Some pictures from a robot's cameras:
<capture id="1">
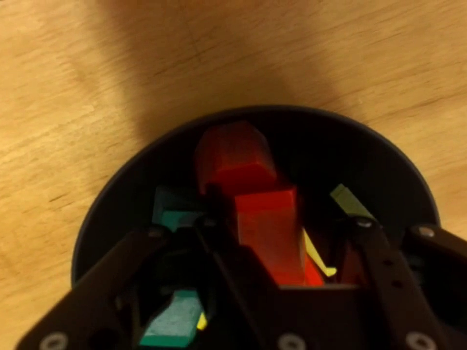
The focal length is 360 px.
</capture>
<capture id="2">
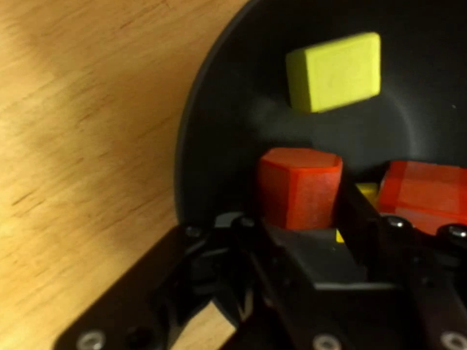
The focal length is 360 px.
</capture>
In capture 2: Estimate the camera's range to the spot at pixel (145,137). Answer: around 17.9cm
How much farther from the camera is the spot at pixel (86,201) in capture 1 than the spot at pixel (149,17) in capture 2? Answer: 3.7cm
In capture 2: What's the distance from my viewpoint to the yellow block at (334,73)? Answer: around 15.1cm
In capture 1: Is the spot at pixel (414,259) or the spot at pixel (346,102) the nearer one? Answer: the spot at pixel (414,259)
